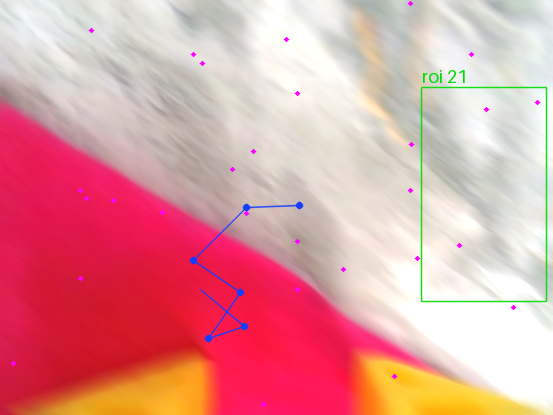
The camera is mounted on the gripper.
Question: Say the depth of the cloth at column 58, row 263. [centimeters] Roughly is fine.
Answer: 8 centimetres

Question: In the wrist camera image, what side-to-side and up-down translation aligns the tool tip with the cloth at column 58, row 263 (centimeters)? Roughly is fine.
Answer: left 4 centimetres, then up 3 centimetres

